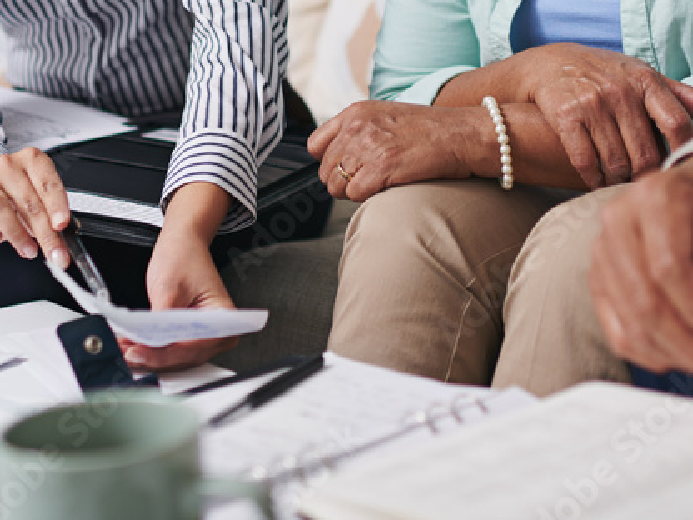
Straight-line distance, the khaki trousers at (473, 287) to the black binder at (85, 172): 0.30 meters.
